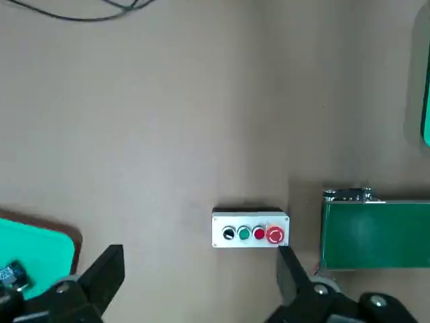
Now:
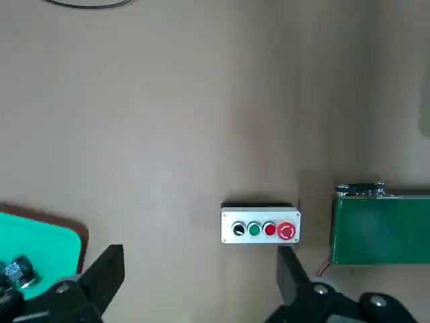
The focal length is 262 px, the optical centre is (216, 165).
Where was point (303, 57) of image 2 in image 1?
[291, 67]
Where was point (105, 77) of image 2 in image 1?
[100, 86]
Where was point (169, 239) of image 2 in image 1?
[162, 243]
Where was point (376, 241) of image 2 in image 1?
[364, 245]
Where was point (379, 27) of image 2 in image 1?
[364, 38]
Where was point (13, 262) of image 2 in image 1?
[7, 266]
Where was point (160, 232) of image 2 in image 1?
[152, 237]
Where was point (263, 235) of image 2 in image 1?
[253, 239]
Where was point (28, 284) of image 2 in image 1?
[21, 288]
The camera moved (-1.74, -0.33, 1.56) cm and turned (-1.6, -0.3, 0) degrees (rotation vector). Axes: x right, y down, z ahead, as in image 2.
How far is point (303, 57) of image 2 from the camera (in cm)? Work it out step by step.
Same point in image 1: (291, 67)
Lens distortion: small
With the camera's turn undone = (291, 67) rotated by (1.6, 0.3, 0) degrees = (293, 58)
Disparity in x = 293 - 303 = -10 px
Pixels from centre = 293 - 216 = 77 px
Depth = (focal length × move right - pixels from centre × move ahead) / disparity = (262 × (-1.74) - 77 × 1.56) / (-10) = (-455.88 - 120.12) / (-10) = -576 / (-10) = 57.6 cm
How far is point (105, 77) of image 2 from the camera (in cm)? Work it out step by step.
Same point in image 1: (100, 86)
Lens distortion: small
With the camera's turn undone = (100, 86) rotated by (1.6, 0.3, 0) degrees = (101, 78)
Disparity in x = 101 - 105 = -4 px, too small to triangulate
Depth by eye ≈ 57.5 cm
